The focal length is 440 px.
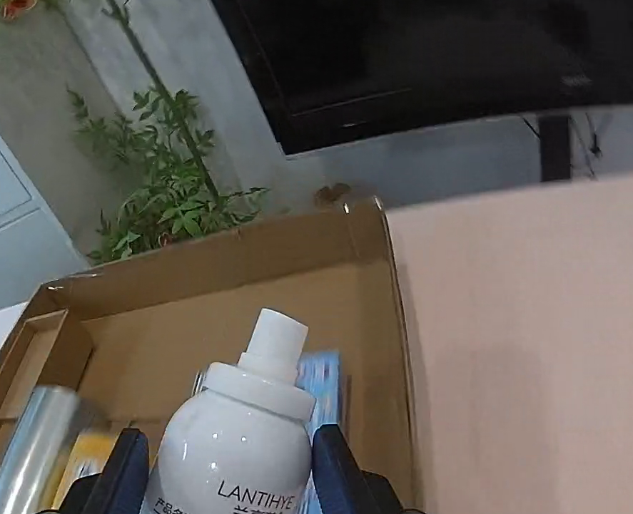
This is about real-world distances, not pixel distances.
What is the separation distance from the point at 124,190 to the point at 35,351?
2.184ft

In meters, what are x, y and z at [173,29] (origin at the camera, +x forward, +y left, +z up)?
(0.957, 0.322, 0.579)

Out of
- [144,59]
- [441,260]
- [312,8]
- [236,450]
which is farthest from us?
[144,59]

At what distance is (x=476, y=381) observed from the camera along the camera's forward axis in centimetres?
34.1

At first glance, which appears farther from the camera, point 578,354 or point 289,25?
point 289,25

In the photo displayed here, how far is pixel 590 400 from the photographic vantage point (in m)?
0.293

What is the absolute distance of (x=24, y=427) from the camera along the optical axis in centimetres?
30.8

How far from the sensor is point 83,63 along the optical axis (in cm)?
96.5

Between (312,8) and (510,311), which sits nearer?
(510,311)

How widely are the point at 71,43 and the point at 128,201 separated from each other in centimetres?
46.7

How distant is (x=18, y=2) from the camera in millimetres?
722

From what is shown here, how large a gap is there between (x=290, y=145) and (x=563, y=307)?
0.623 m

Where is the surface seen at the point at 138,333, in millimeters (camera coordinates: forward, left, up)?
(502, 215, -91)

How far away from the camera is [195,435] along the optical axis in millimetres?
92

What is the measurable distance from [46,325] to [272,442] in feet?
1.717

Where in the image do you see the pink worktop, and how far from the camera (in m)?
[586, 363], 0.319 m

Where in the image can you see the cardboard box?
(397, 327)

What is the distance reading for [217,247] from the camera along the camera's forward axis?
19.82 inches

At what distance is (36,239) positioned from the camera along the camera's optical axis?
32.81 inches
